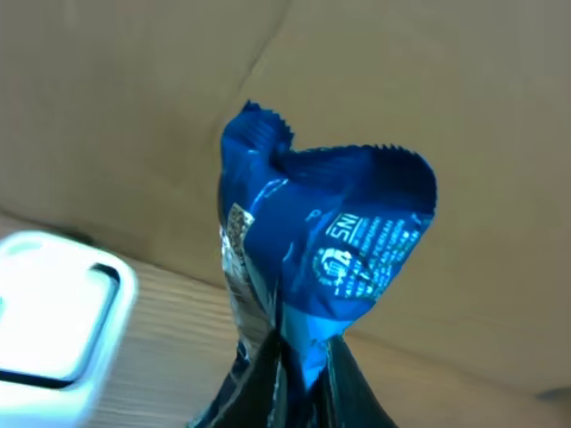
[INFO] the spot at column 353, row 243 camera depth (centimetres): 8.0
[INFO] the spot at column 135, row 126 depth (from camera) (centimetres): 27.2
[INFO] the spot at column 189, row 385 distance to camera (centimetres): 35.3
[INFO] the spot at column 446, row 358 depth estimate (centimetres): 53.2
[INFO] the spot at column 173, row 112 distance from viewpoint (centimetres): 26.1
